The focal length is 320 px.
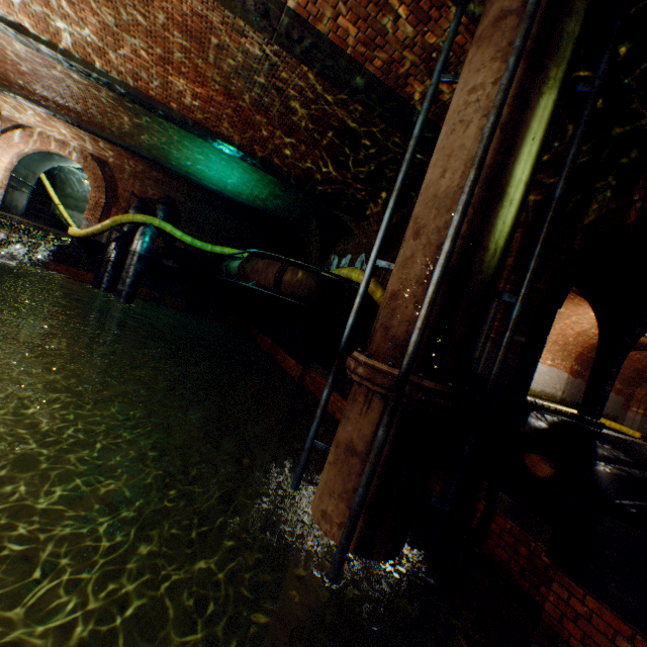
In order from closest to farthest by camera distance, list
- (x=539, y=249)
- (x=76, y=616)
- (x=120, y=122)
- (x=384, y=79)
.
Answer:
(x=539, y=249) → (x=384, y=79) → (x=76, y=616) → (x=120, y=122)

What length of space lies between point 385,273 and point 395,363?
27.3 ft

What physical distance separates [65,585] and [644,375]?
27741 millimetres

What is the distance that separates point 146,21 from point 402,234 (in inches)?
309

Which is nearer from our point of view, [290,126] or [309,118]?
[309,118]

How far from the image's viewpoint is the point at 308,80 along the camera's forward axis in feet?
18.5

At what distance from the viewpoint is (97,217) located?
15.7 metres

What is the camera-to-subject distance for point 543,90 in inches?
113

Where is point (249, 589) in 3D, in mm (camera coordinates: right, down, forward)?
(-1456, 5220, 6340)

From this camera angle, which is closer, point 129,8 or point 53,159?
point 129,8

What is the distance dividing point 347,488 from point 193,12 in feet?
23.7

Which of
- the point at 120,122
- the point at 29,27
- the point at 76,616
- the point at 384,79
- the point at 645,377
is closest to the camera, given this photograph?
the point at 384,79

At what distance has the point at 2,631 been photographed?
16.0 ft

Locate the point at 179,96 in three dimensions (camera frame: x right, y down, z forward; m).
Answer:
(-3.39, -5.34, 7.61)

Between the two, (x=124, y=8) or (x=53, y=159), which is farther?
(x=53, y=159)

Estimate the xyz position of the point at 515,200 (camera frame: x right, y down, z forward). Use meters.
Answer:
(1.74, -1.12, 2.95)

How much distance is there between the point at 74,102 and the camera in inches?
407

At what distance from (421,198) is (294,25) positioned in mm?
3172

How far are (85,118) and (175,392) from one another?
11.1 m

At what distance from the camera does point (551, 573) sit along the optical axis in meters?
3.25

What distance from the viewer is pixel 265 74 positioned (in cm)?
611

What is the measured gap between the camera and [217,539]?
24.6 ft

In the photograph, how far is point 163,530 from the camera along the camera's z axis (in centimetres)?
754
